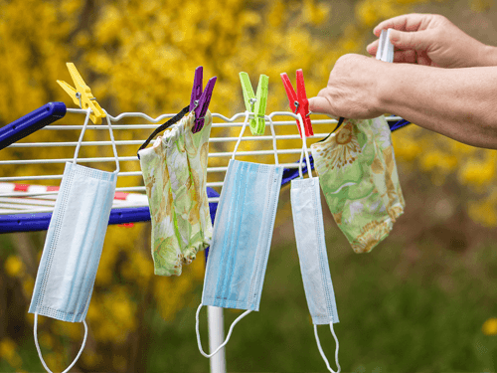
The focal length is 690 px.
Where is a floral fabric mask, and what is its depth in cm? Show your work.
Position in the image: (360, 180)
Endpoints: (351, 119), (370, 250)
Size in the image = √((370 - 351)² + (250 - 119)²) = 132 px
Real size ≈ 16.9 cm
Distance = focal length · real size / size in the image = 690 · 16.9 / 132 = 88.3 cm
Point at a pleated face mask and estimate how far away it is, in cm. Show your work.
Position in the image: (242, 238)
Endpoints: (212, 355), (271, 122)
Size in the image = √((271 - 212)² + (355 - 122)²) = 240 px
Real size ≈ 27.1 cm
Distance = focal length · real size / size in the image = 690 · 27.1 / 240 = 77.9 cm
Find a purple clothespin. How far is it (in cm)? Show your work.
Position in the image: (201, 97)
Endpoints: (197, 131), (203, 68)
Size in the image = √((203 - 197)² + (131 - 68)²) = 63 px
Real size ≈ 6.9 cm
Distance = focal length · real size / size in the image = 690 · 6.9 / 63 = 75.6 cm
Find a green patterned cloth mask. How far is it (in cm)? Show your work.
Position in the image: (177, 195)
Endpoints: (175, 273), (183, 117)
Size in the image = √((183 - 175)² + (273 - 117)²) = 156 px
Real size ≈ 17.1 cm
Distance = focal length · real size / size in the image = 690 · 17.1 / 156 = 75.6 cm
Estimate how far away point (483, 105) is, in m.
0.72
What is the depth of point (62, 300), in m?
0.72
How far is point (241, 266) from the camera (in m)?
0.78
